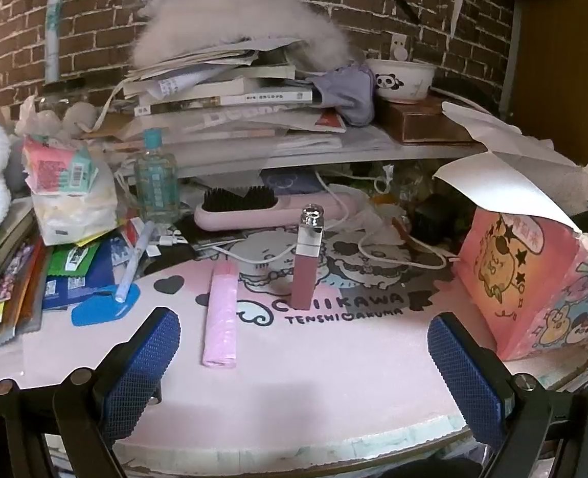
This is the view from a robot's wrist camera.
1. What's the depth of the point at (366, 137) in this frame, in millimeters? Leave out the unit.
397
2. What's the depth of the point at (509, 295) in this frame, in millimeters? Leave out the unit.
224
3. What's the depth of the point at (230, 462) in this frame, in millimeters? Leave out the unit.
154
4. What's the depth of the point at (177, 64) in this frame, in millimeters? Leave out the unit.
350
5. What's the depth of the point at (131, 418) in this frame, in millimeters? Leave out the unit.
73
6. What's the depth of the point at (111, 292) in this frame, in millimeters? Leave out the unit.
254
